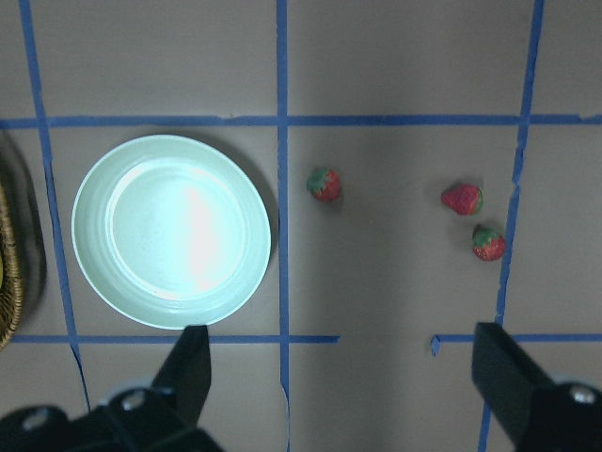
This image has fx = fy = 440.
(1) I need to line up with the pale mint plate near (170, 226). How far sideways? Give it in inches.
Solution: Left: 6.3 inches.
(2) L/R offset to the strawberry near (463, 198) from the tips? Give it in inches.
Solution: Right: 5.2 inches.
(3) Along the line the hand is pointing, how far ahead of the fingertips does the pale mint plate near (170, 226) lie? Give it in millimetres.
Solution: 290 millimetres.
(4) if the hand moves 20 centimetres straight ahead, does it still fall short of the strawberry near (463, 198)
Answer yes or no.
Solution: Yes.
